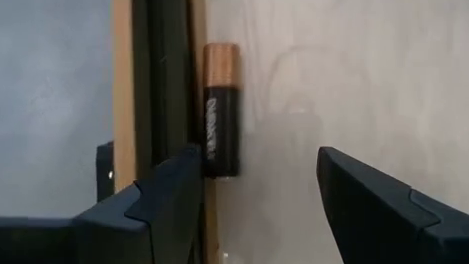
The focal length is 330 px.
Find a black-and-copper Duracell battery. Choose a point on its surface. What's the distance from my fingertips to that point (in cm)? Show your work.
Where the fingertips would meet: at (252, 163), depth ≈ 11.0 cm
Black-and-copper Duracell battery: at (223, 84), depth ≈ 11.2 cm
Forward = object depth - fingertip depth = 11.2 - 11.0 = 0.2 cm
Right of the fingertips ≈ -1.0 cm
Down from the fingertips ≈ -2.7 cm
Distance = √(forward² + right² + down²) = √(0.2² + (-1.0)² + (-2.7)²) = 2.9 cm
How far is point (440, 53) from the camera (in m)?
0.105
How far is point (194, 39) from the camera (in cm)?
11.7
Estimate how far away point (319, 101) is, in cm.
11.0
